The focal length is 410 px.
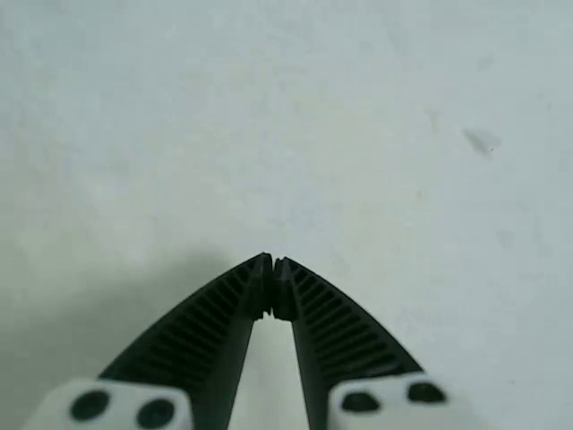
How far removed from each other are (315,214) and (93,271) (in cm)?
7.9

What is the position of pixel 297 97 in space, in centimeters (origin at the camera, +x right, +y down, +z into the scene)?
(0.6, -4.2, 15.4)

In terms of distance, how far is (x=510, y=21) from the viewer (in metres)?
0.177

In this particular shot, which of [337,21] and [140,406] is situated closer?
[140,406]

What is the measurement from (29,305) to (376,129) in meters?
0.136

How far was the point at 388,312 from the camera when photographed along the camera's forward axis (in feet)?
0.506

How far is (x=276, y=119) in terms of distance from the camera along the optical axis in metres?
0.152

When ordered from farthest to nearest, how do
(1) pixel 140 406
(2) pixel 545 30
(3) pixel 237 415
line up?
(2) pixel 545 30
(3) pixel 237 415
(1) pixel 140 406

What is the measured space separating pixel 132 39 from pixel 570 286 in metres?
0.197

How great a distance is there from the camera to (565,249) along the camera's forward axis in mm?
171

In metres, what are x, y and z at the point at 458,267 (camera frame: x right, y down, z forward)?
(0.070, 0.023, 0.161)

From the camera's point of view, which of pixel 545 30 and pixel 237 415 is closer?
pixel 237 415

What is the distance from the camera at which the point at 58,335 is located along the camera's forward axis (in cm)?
13.1

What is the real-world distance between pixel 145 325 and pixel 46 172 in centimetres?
6.0

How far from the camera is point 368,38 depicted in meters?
0.162

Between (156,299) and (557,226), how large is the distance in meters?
0.163

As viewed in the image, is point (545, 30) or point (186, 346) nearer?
point (186, 346)

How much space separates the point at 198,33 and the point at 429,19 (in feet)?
0.311

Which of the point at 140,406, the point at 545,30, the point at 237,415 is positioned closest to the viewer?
the point at 140,406

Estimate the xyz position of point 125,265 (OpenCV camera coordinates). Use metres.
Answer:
(-0.052, 0.019, 0.137)

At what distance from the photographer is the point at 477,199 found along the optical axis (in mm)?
165

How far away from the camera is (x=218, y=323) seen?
0.098 metres

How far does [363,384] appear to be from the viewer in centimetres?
7.8
